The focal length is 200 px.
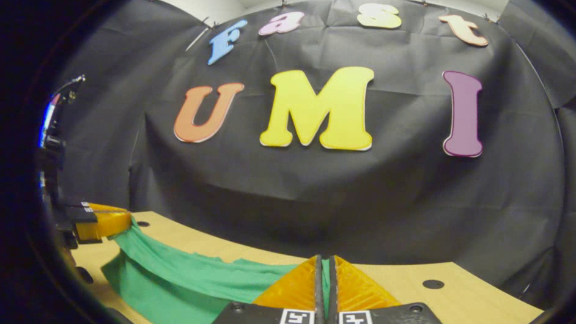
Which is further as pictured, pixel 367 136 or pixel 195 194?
pixel 195 194

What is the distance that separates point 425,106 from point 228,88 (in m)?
0.626

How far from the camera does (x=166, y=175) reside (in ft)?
2.318

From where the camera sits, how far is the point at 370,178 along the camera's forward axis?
455mm

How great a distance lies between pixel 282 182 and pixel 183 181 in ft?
1.347

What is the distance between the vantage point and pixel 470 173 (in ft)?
1.184

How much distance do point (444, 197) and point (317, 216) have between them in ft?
1.189

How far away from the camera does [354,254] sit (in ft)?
1.561

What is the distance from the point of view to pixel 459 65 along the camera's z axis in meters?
0.360

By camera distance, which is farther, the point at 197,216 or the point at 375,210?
the point at 197,216

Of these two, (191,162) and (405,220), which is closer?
(405,220)

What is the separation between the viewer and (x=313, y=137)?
50.3cm

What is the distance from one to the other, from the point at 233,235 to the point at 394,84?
2.373 ft

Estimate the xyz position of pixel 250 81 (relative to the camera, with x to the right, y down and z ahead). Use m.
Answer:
(-0.139, -0.307, 0.602)

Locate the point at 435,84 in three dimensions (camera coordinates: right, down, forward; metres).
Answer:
(0.395, -0.265, 0.394)

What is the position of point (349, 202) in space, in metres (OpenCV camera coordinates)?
(0.158, 0.120, 0.479)

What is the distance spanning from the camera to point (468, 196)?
0.364 metres

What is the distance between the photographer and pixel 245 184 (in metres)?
0.571

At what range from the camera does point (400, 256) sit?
430 millimetres

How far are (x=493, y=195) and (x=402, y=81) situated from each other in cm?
48.9

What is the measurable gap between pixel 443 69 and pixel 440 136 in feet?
0.834
